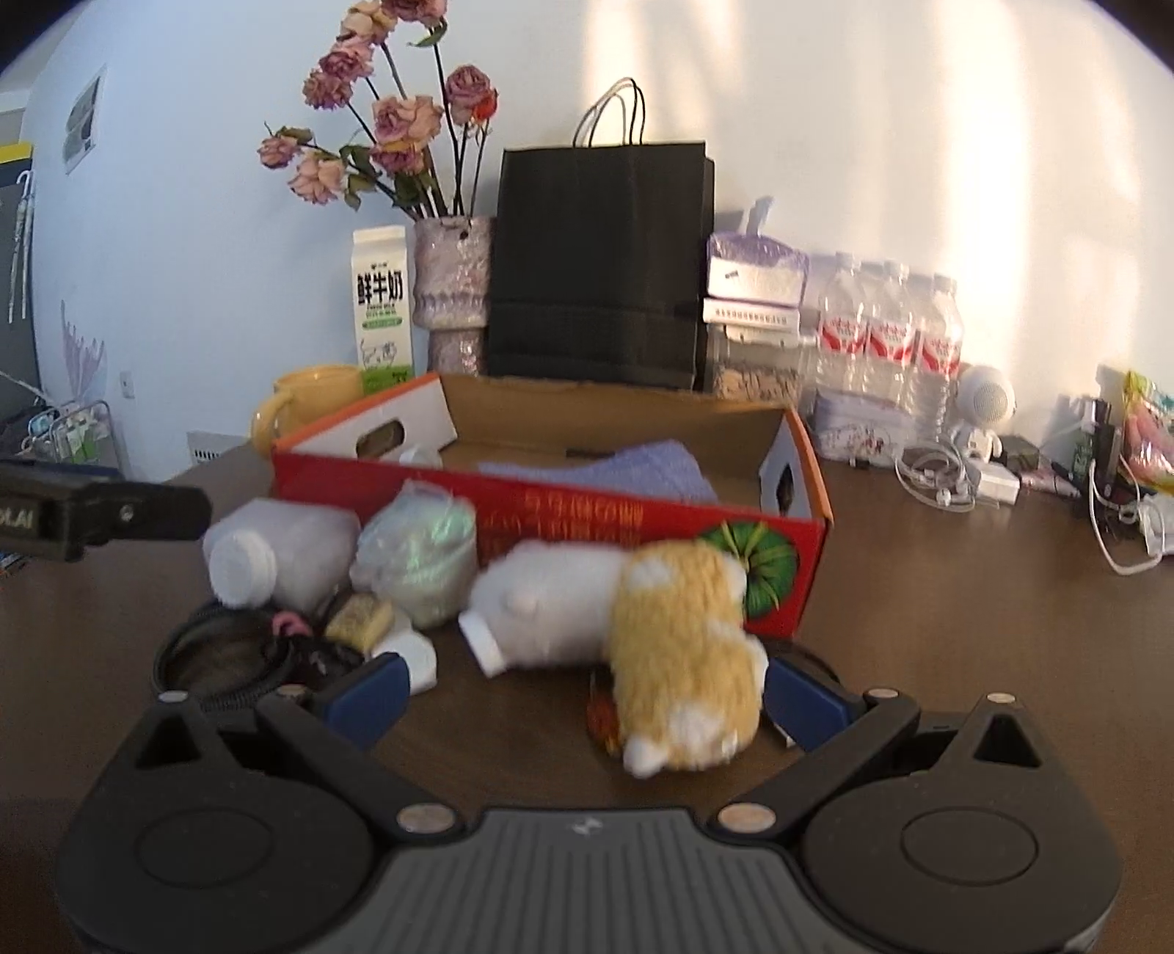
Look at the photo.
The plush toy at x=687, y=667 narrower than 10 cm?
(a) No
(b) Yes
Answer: b
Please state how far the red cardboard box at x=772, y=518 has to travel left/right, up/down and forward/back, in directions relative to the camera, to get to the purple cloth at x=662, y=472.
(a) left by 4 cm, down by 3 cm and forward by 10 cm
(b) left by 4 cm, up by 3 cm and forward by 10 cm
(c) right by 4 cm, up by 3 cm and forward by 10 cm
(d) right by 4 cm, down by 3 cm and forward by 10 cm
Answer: b
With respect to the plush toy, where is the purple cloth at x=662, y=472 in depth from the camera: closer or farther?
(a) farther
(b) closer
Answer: a
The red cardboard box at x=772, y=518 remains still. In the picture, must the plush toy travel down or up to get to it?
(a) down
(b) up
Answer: b
